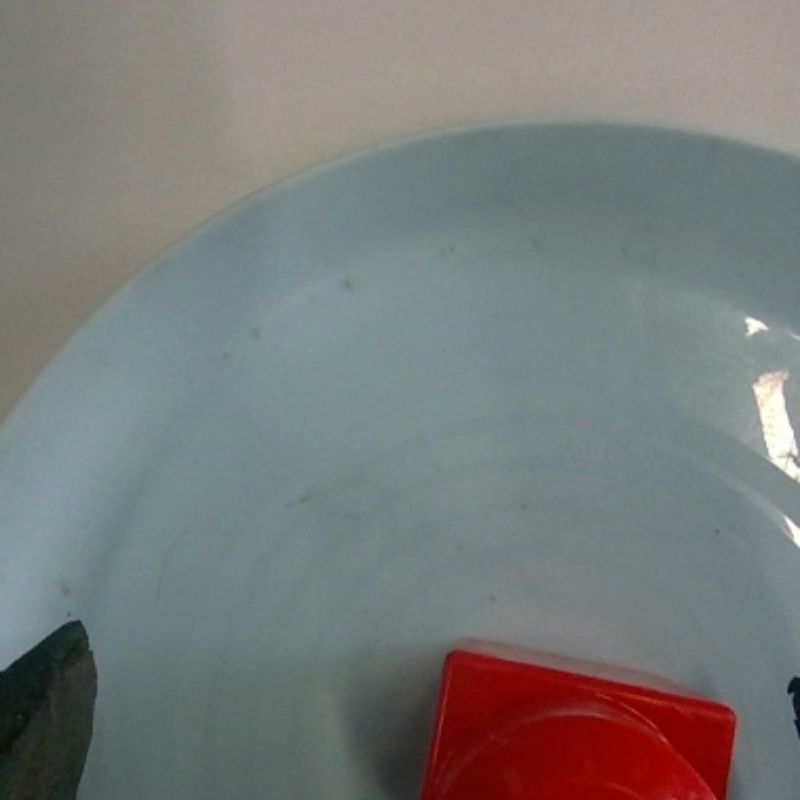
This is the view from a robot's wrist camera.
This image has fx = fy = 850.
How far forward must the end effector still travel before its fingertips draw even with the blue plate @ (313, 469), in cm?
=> 3.7 cm
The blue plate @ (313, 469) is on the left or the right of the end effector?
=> left
